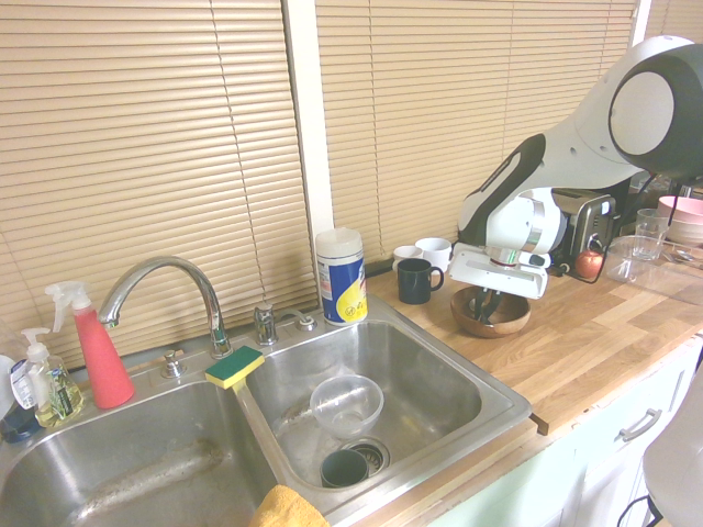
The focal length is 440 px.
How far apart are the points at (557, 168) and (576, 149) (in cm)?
3.5
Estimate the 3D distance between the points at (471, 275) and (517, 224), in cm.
20.6
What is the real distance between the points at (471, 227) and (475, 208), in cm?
3.4
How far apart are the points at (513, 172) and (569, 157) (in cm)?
8.2
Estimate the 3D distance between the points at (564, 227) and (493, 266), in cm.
18.8
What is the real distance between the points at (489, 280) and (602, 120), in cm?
45.9
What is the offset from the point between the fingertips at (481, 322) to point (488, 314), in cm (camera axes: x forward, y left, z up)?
-2.4, -0.7, 2.0
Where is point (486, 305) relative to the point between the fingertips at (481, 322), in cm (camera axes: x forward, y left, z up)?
-3.2, 0.0, 4.0
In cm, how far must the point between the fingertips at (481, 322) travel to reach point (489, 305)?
5.3
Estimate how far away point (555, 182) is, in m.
0.59
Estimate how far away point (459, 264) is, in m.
0.91
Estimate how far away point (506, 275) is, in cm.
89.8
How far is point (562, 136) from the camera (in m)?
0.56
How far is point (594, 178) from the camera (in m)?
0.55
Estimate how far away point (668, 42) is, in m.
0.45
